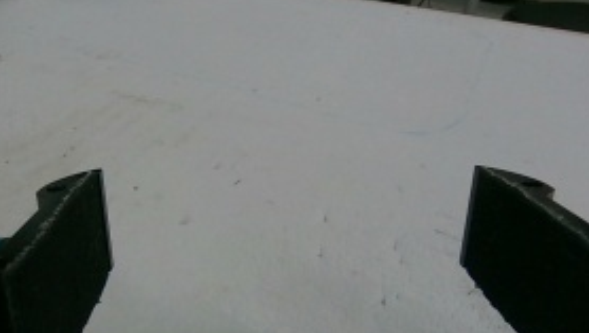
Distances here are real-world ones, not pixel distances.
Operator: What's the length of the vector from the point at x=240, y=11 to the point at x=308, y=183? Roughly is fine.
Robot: It comes to 9in.
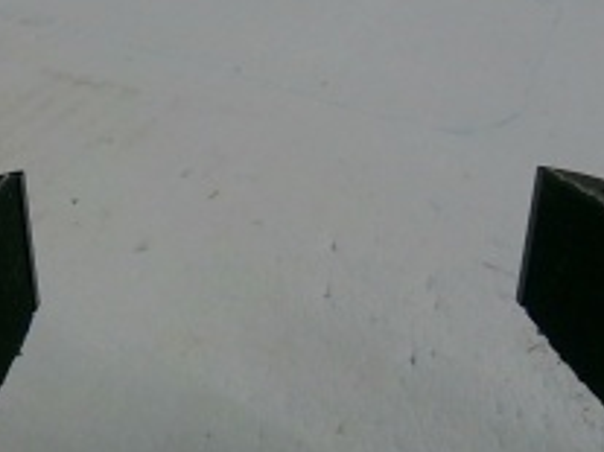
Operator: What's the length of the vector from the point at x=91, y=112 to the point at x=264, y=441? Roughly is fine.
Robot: It comes to 6in.
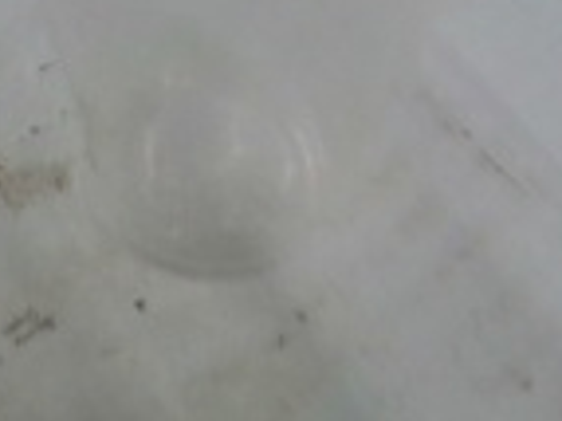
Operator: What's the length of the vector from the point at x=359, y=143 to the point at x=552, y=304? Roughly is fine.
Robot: It comes to 2in.
